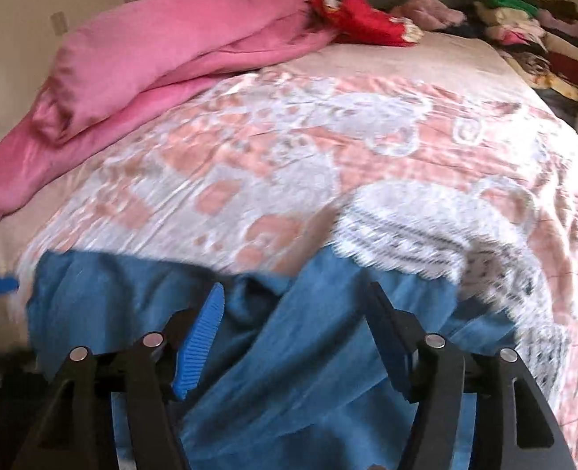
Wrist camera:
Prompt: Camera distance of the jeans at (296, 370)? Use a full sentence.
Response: The depth at the jeans at (296, 370) is 15.8 centimetres.

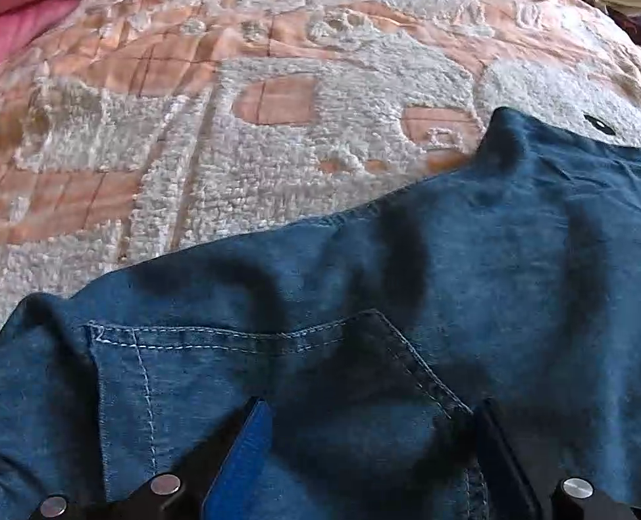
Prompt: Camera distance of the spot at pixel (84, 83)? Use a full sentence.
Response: The depth at the spot at pixel (84, 83) is 21.0 centimetres.

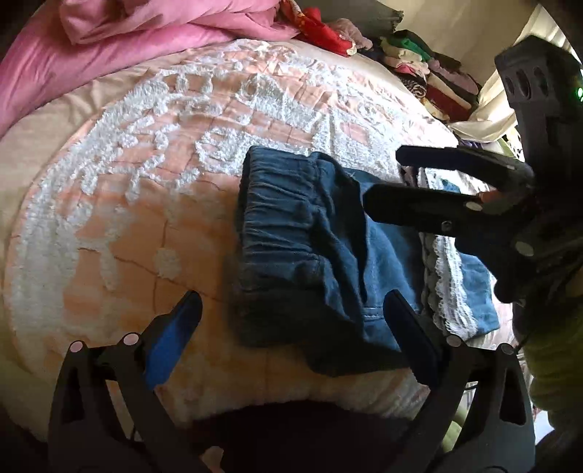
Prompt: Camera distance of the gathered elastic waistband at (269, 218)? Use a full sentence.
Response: The depth at the gathered elastic waistband at (269, 218) is 10.4 centimetres.

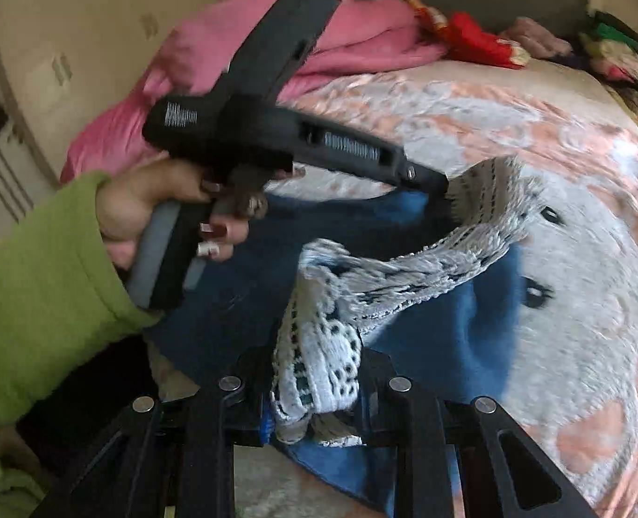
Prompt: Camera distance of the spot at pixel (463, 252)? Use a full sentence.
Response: The depth at the spot at pixel (463, 252) is 13.4 centimetres.

